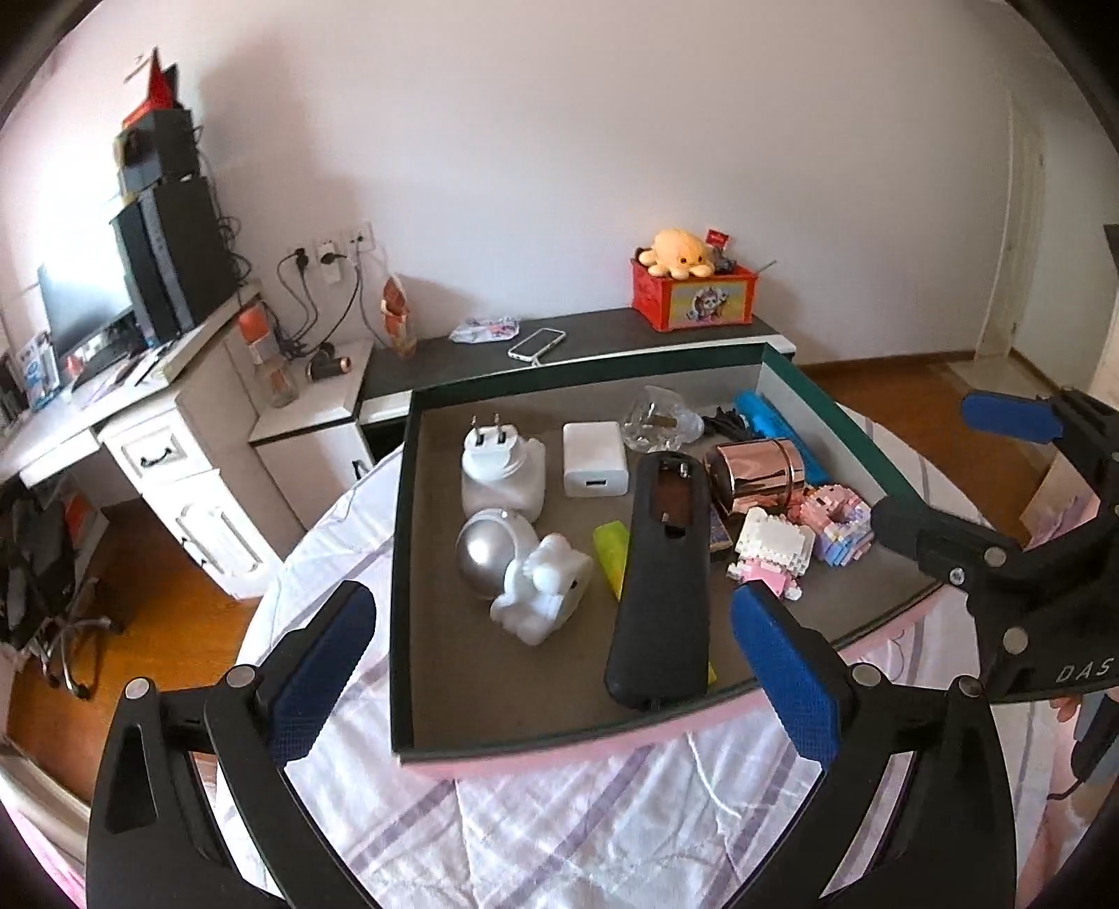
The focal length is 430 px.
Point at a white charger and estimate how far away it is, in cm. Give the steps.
Position in the image: (595, 459)
Endpoints: (563, 460), (626, 458)
Size in the image = sqrt((626 - 563)**2 + (460 - 458)**2) = 63 px
True size ~ 3.8 cm
Depth = focal length * true size / size in the image = 430 * 3.8 / 63 = 25.9 cm
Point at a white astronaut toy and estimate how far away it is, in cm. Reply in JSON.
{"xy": [517, 573], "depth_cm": 18.4}
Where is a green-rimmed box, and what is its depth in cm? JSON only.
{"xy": [402, 559], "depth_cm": 18.8}
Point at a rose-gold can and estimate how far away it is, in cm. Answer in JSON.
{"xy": [758, 472], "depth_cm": 22.5}
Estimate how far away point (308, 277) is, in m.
0.959
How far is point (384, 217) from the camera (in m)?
0.931
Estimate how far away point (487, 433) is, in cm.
23.3
